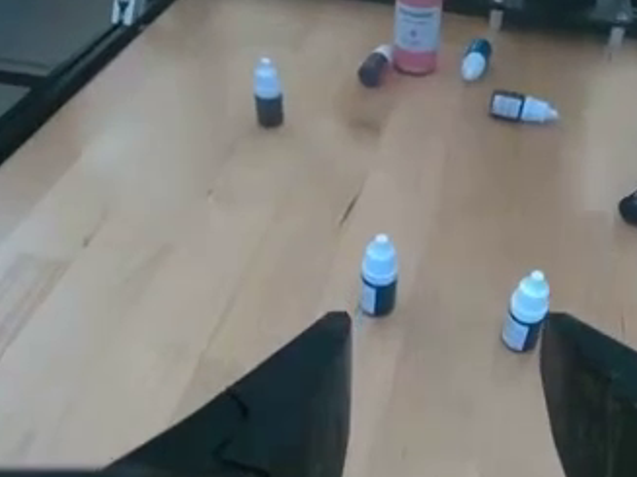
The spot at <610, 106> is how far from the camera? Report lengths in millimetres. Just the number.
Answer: 467
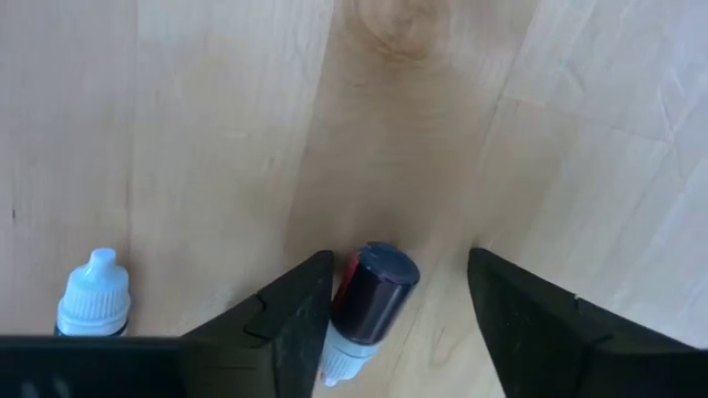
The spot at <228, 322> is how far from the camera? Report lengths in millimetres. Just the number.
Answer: 62
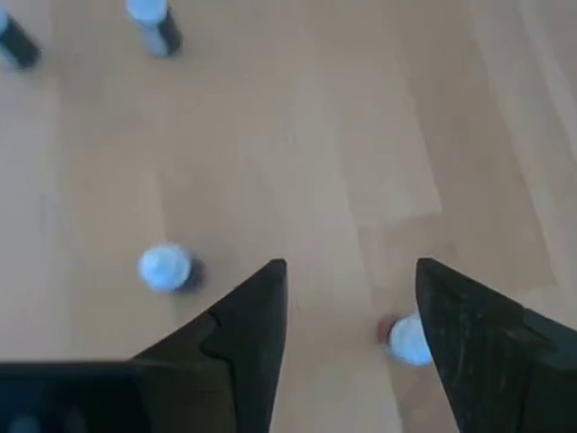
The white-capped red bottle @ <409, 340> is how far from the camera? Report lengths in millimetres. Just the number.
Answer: 149
